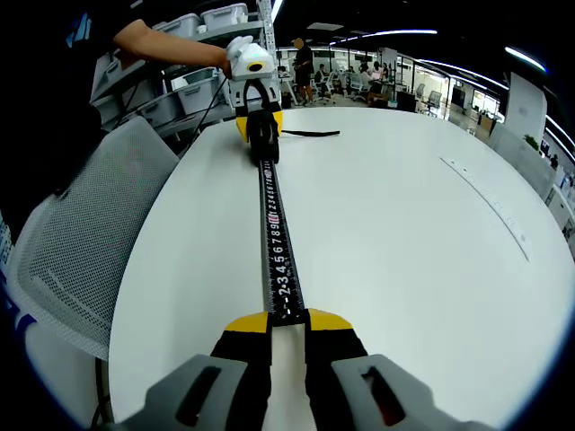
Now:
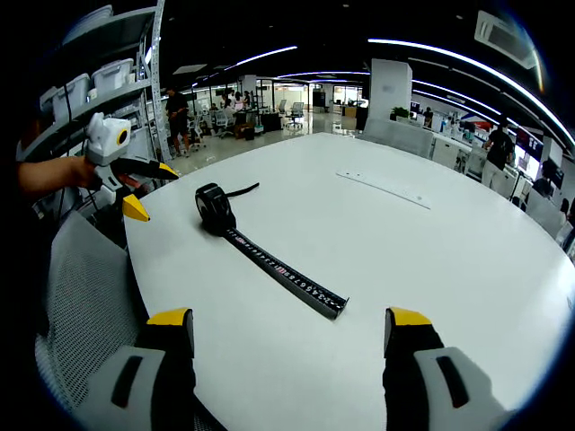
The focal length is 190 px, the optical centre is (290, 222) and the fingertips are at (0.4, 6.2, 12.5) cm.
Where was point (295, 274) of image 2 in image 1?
[283, 232]
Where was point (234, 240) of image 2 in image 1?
[262, 171]
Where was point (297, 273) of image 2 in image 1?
[286, 233]
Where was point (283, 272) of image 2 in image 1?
[273, 222]
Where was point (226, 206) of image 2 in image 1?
[270, 134]
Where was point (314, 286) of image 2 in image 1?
[288, 260]
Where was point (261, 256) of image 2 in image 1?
[271, 195]
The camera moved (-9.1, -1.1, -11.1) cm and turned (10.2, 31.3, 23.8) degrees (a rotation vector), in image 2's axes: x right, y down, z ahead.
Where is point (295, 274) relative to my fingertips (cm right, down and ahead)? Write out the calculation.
In image 1: (283, 232)
Lens distortion: small
With the camera's turn undone = (283, 232) rotated by (-10.2, -31.3, -23.8) degrees = (180, 299)
Disparity in x = 180 - 295 = -115 px
Pixels from centre = 180 - 290 = -110 px
Depth = (focal length * move right - pixels from centre * move ahead) / disparity = (190 * (-9.1) - (-110) * (-11.1)) / (-115) = (-1729 - 1221) / (-115) = -2950 / (-115) = 25.7 cm
Right of the camera ~ 0.6 cm
Down from the camera ~ 7.2 cm
Offset = (right, down, depth) - fingertips = (0.6, 7.2, 25.7) - (0.4, 6.2, 12.5) = (0.2, 1.0, 13.2) cm
Would the fingertips close on that exact spot? no
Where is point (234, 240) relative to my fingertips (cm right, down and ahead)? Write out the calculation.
In image 1: (262, 171)
Lens distortion: small
With the camera's turn undone = (262, 171) rotated by (-10.2, -31.3, -23.8) degrees = (120, 241)
Disparity in x = 120 - 234 = -114 px
Pixels from centre = 120 - 290 = -170 px
Depth = (focal length * move right - pixels from centre * move ahead) / disparity = (190 * (-9.1) - (-170) * (-11.1)) / (-114) = (-1729 - 1887) / (-114) = -3616 / (-114) = 31.7 cm
Right of the camera ~ -9.8 cm
Down from the camera ~ 3.1 cm
Offset = (right, down, depth) - fingertips = (-9.8, 3.1, 31.7) - (0.4, 6.2, 12.5) = (-10.2, -3.1, 19.2) cm
Would the fingertips close on that exact spot? no
